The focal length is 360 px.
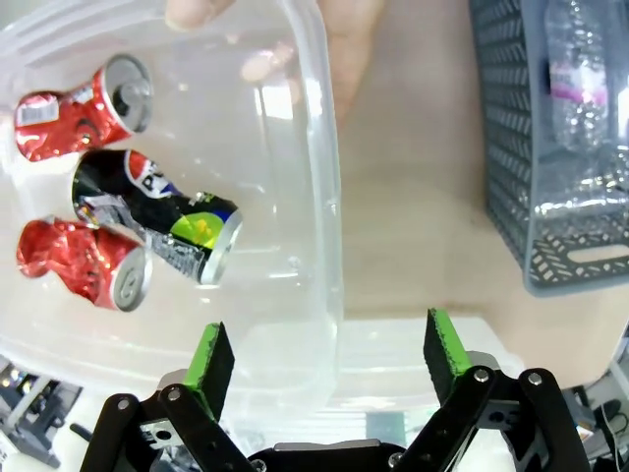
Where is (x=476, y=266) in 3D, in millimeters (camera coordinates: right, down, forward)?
(172, 25, 352)

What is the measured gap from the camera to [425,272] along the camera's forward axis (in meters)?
0.361

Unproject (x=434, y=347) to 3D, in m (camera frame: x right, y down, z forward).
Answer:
(0.043, 0.037, 0.120)

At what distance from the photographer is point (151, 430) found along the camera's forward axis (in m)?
0.087

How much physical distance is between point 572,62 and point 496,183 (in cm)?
16.0

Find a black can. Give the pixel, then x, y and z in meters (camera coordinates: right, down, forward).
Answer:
(158,217), at (-0.084, -0.014, 0.178)

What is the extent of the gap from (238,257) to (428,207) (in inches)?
7.88

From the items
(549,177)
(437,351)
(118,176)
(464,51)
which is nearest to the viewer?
(437,351)

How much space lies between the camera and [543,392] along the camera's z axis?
0.080m

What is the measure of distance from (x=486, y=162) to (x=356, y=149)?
12.3 centimetres

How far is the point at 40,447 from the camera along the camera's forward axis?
49.9 cm

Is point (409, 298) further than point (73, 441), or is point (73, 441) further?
point (73, 441)

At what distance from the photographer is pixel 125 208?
180mm

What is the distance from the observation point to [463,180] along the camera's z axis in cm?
31.6

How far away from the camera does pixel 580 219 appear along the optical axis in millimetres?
305

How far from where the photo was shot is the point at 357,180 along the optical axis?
0.326 m

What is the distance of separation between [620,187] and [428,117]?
24.7 centimetres

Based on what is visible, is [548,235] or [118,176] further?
[548,235]
